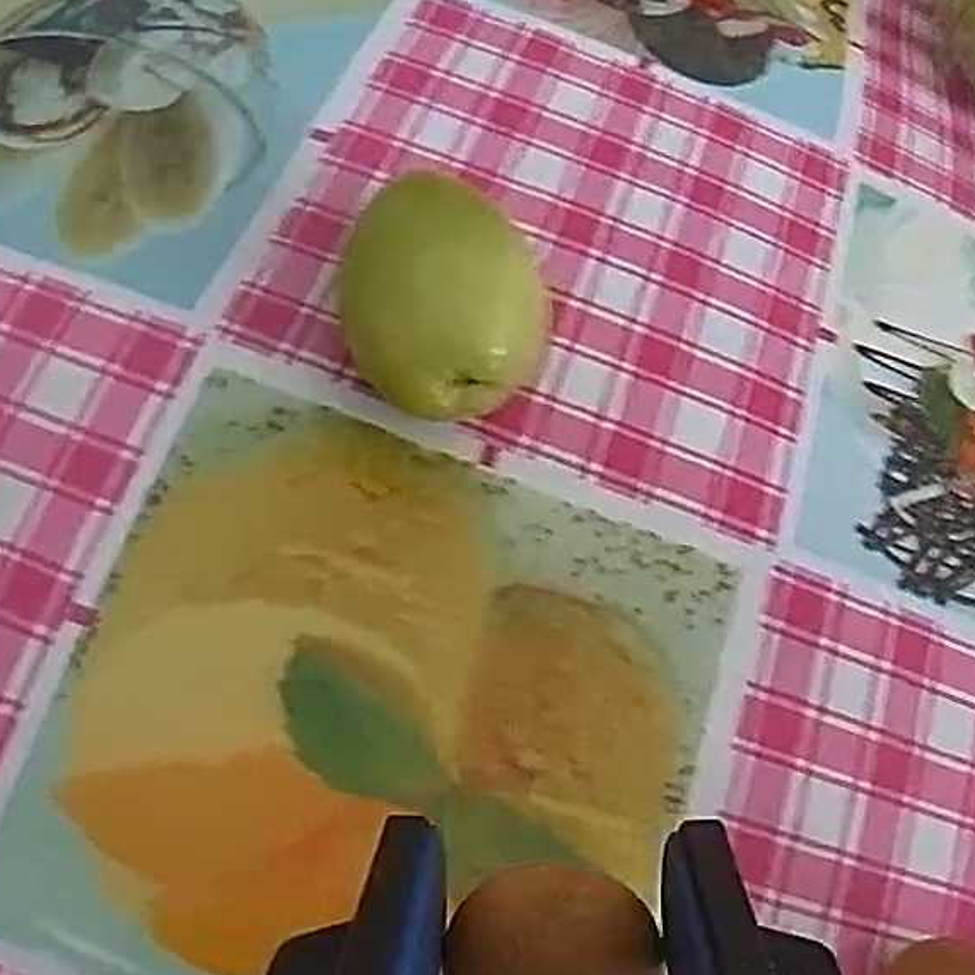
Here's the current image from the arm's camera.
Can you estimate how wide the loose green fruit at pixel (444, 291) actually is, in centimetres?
Close to 4.4 centimetres.
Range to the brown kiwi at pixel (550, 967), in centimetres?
About 10.8 centimetres.
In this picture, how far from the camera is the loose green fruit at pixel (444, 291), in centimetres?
It's about 18.0 centimetres away.
